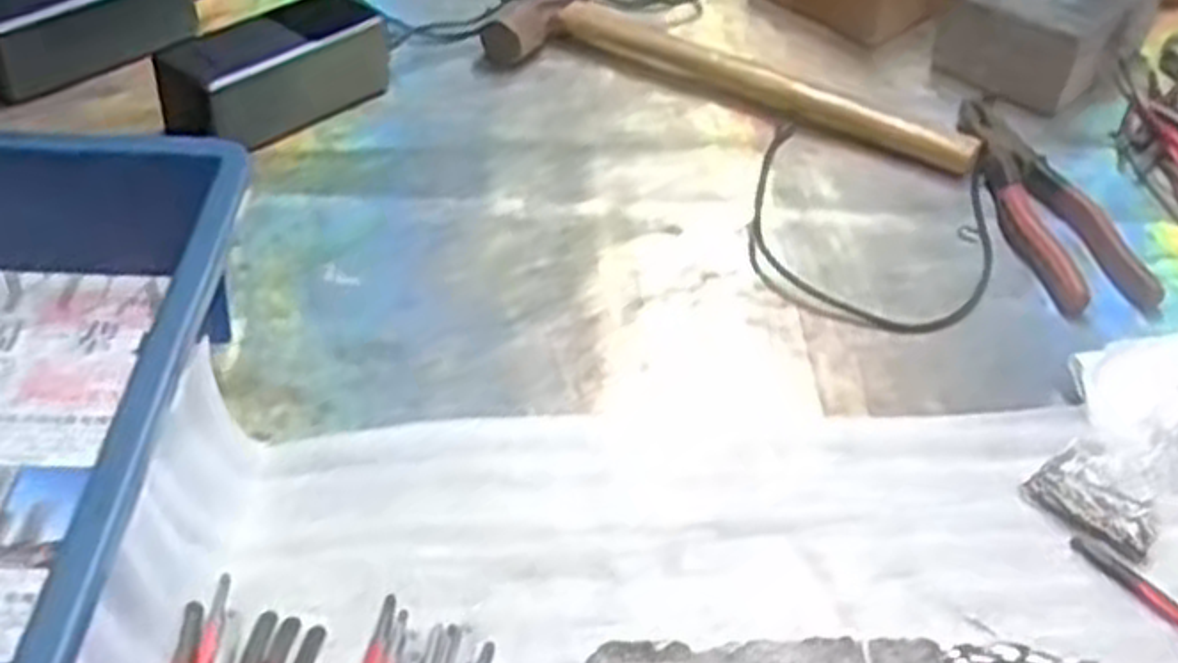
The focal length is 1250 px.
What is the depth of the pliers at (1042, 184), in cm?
76.3
